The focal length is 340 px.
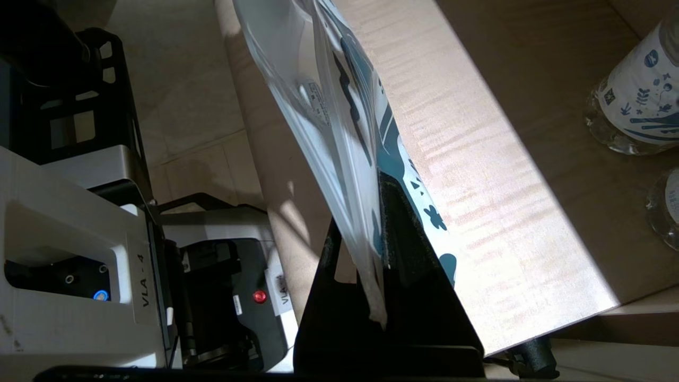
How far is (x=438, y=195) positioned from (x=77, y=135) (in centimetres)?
49.6

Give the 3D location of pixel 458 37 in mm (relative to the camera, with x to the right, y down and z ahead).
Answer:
(107, -139, 314)

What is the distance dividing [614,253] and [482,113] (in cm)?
13.8

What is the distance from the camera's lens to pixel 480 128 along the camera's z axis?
0.278 m

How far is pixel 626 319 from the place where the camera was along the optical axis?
0.199 m

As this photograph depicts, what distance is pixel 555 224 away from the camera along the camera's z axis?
9.66 inches

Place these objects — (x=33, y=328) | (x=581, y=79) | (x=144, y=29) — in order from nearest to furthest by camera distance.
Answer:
(x=33, y=328), (x=581, y=79), (x=144, y=29)

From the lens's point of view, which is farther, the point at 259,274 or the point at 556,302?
the point at 259,274

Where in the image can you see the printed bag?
[340,100]

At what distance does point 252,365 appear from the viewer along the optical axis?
72.7cm

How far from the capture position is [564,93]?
0.287 m

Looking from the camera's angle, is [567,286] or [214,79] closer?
[567,286]

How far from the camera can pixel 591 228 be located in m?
0.243

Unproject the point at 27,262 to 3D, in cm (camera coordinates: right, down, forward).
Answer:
(-34.9, 8.2, 37.5)

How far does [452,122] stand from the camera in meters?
0.281

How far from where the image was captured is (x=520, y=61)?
30.2cm

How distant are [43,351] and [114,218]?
0.539 feet

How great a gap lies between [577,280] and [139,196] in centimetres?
46.9
